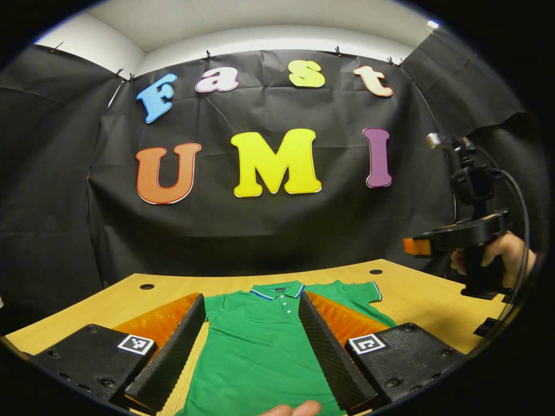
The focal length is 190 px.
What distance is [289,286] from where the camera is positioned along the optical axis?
0.52 metres

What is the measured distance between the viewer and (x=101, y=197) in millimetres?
572

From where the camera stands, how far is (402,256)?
0.71 m

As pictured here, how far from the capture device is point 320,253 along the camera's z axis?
74.1cm

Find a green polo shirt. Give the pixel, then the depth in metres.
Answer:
(260, 346), 0.246 metres

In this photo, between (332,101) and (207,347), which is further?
(332,101)

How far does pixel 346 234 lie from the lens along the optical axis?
2.456ft

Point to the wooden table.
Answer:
(410, 289)

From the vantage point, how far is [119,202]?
0.60 m

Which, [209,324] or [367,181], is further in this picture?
[367,181]

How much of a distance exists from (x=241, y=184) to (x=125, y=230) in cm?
60.0

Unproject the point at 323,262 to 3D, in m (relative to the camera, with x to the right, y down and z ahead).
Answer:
(0.200, 0.259, 0.742)

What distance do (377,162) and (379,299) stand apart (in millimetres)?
614

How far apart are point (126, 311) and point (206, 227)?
47.8cm

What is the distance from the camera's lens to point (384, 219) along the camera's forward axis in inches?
28.37

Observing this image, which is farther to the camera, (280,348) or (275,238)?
(275,238)

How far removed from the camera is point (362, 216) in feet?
2.43

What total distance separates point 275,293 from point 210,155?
0.63 metres

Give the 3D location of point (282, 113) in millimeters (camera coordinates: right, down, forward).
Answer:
(34, -469, 716)
